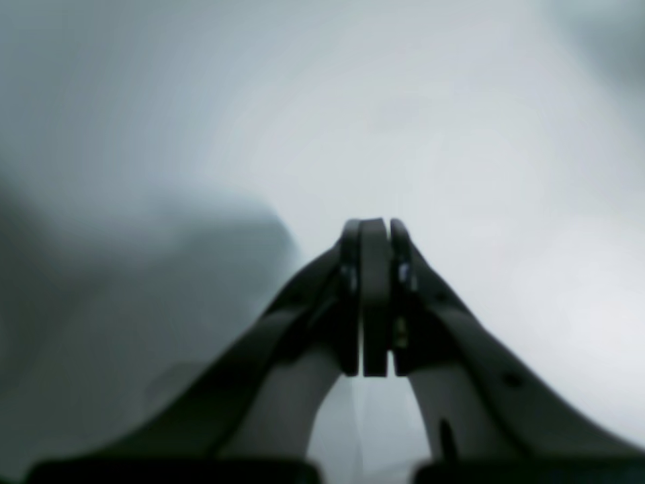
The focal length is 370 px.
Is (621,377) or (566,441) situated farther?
(621,377)

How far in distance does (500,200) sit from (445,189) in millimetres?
25

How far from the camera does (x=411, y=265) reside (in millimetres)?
91

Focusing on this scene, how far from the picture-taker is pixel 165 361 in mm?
174

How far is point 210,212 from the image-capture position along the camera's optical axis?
0.177 meters

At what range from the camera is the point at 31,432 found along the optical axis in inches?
7.28

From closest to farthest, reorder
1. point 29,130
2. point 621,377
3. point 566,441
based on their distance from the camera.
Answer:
point 566,441 → point 621,377 → point 29,130

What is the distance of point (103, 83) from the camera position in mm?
195

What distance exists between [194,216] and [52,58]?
0.376ft

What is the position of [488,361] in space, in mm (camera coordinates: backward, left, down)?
(-61, -29, 21)

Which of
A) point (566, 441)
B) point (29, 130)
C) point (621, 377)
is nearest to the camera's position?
point (566, 441)

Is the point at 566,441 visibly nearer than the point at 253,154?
Yes

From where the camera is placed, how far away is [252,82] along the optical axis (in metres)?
0.180

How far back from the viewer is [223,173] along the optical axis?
0.178 metres

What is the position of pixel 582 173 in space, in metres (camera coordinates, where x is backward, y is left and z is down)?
(-0.149, -0.115, -0.031)

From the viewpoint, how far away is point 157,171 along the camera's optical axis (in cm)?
18.5

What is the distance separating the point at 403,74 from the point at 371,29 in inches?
1.07

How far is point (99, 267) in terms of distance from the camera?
0.609 ft

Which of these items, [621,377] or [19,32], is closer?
[621,377]

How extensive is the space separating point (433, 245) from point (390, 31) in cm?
10.3

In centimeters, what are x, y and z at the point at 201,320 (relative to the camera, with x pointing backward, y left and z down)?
(-17.3, 5.4, 3.5)

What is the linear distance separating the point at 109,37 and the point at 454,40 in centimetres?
17.0

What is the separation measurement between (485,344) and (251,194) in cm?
13.2
